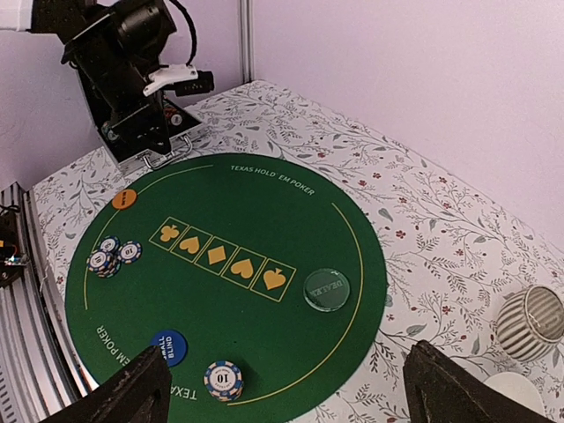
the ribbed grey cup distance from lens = 0.256 metres.
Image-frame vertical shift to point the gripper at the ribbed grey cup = Down.
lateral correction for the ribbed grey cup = Right.
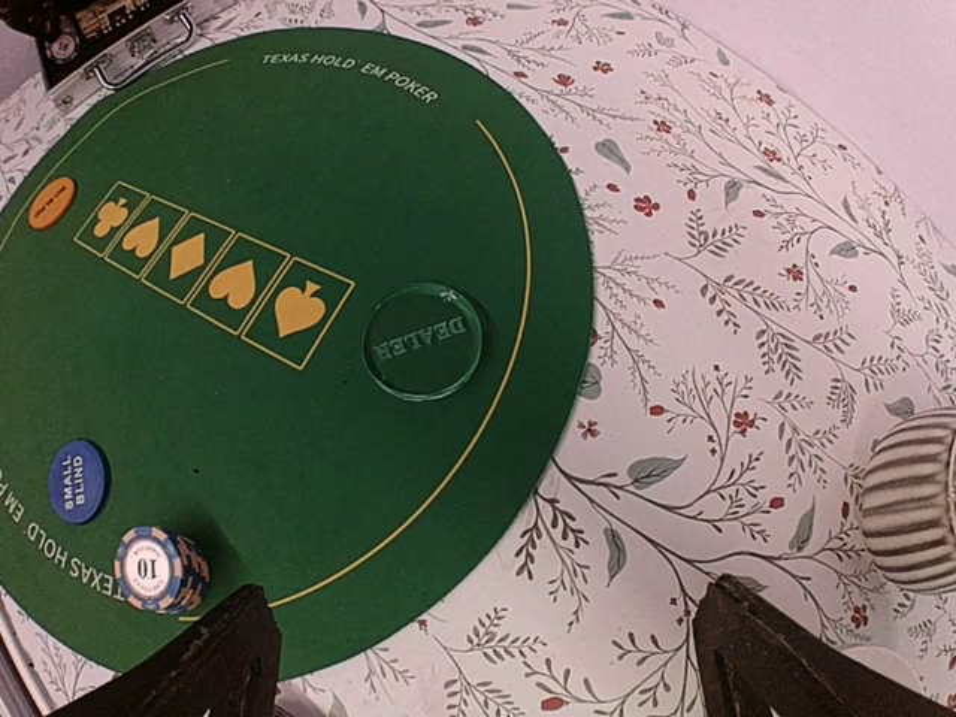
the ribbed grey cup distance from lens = 0.175 metres.
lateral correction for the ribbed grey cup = Right.
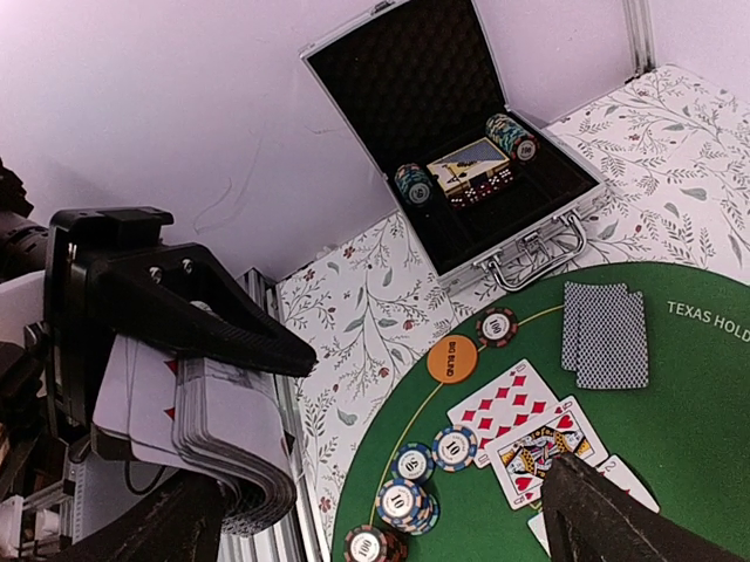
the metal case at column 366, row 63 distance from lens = 0.402 metres.
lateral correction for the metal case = Left.
